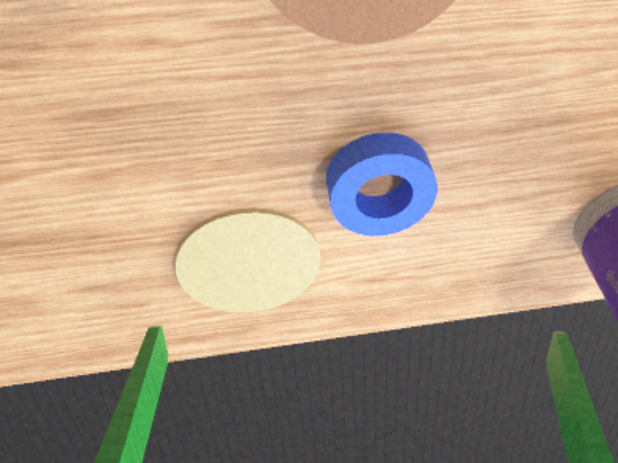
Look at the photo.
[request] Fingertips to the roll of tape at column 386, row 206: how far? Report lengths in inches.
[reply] 10.8 in
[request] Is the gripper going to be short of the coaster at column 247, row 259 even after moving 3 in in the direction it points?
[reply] yep
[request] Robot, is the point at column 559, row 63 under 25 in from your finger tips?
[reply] yep
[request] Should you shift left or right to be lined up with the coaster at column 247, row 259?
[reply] left
